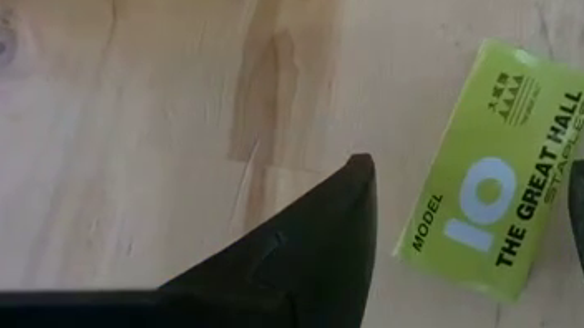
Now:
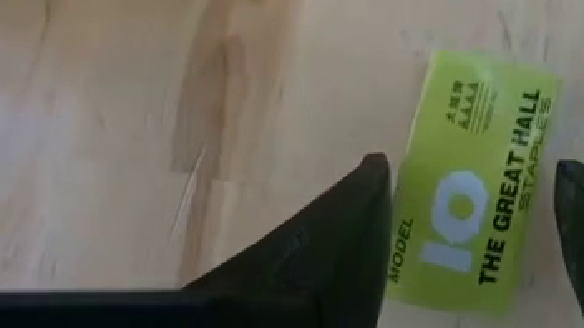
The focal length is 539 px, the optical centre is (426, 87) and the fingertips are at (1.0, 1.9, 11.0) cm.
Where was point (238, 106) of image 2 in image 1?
[289, 98]
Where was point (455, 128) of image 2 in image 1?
[495, 116]
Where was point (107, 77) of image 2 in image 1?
[169, 72]
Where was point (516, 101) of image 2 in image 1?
[558, 99]
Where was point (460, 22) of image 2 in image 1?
[498, 13]
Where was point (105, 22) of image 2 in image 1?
[165, 20]
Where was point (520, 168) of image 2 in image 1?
[551, 163]
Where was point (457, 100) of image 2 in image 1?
[500, 90]
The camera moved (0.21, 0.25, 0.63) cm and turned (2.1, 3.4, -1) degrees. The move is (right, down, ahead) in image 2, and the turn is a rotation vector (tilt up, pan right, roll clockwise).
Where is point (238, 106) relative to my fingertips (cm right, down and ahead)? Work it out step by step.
In image 1: (289, 98)
Lens distortion: small
Without the rotation = (289, 98) rotated by (-2.1, -3.4, 1) degrees = (254, 115)
Shift in x = 254 - 238 = 16 px
Pixels from centre = 254 - 426 = -172 px
Depth = (focal length · move right - pixels from centre · move ahead) / shift = (539 · 0.21 - (-172) · 0.63) / 16 = (113.19 - (-108.36)) / 16 = 221.55 / 16 = 13.8 cm
Right of the camera = (x - centre x) · depth / focal length = (238 - 426) · 13.8 / 539 = -4.8 cm
Down from the camera = (y - centre y) · depth / focal length = (106 - 87) · 13.8 / 539 = 0.5 cm
Offset = (right, down, depth) - fingertips = (-4.8, 0.5, 13.8) - (1.0, 1.9, 11.0) = (-5.8, -1.4, 2.8) cm
Between the fingers? no
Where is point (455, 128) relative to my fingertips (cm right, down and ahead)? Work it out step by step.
In image 1: (495, 116)
Lens distortion: small
Without the rotation = (495, 116) rotated by (-2.1, -3.4, 1) degrees = (462, 137)
Shift in y = 137 - 128 = 9 px, too small to triangulate
Depth by eye ≈ 11.2 cm
Right of the camera = (x - centre x) · depth / focal length = (455 - 426) · 11.2 / 539 = 0.6 cm
Down from the camera = (y - centre y) · depth / focal length = (128 - 87) · 11.2 / 539 = 0.9 cm
Offset = (right, down, depth) - fingertips = (0.6, 0.9, 11.2) - (1.0, 1.9, 11.0) = (-0.4, -1.0, 0.2) cm
Between the fingers? maybe
